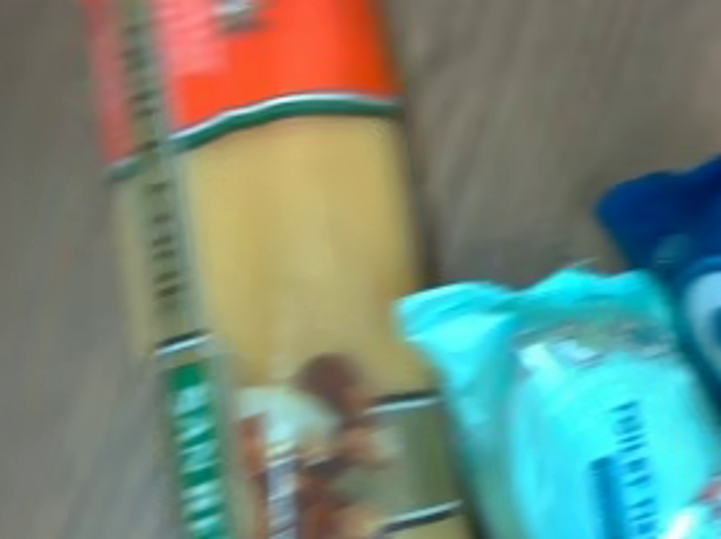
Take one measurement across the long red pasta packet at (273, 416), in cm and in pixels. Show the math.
Physical span ≈ 6.9 cm
Edges: (168, 437), (432, 387)
Span in pixels = sqrt((432 - 168)^2 + (437 - 387)^2) = 269 px
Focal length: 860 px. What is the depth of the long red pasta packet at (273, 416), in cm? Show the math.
Distance = focal length * physical span / span in pixels = 860 * 6.9 / 269 = 22.1 cm
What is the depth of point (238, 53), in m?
0.214
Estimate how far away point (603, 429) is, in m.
0.189
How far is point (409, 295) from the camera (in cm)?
21.5
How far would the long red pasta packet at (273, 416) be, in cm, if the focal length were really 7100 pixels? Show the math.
Distance = focal length * physical span / span in pixels = 7100 * 6.9 / 269 = 182.1 cm
